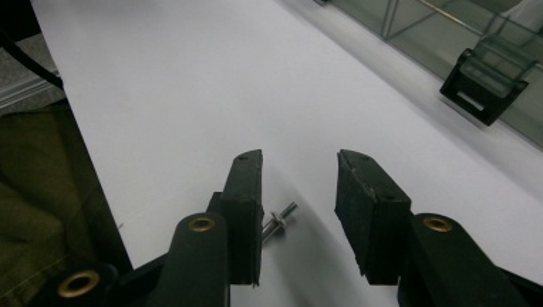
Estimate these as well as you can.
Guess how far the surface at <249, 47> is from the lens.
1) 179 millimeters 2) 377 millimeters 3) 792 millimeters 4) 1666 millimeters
1) 179 millimeters
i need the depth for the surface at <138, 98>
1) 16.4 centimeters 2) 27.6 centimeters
1) 16.4 centimeters
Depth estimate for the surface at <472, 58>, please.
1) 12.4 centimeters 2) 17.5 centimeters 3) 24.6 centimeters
1) 12.4 centimeters
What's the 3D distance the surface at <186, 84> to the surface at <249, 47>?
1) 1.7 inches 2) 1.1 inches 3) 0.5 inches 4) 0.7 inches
1) 1.7 inches
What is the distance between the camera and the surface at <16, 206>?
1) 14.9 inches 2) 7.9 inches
2) 7.9 inches
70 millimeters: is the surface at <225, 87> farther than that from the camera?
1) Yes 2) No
1) Yes
